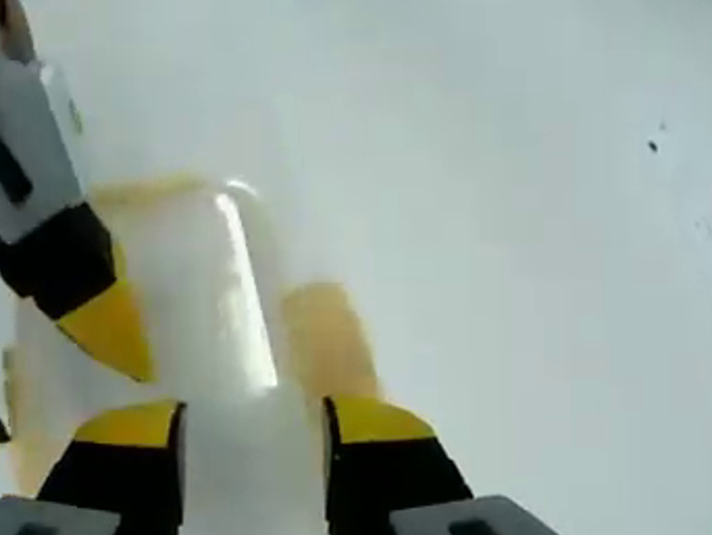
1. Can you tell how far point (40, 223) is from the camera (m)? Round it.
0.08 m
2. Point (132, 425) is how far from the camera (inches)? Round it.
3 in
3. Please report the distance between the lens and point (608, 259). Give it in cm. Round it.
26 cm
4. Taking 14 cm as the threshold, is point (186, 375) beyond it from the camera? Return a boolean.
True
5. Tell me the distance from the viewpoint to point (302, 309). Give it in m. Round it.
0.23 m
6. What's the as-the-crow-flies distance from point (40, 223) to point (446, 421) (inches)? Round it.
8 in
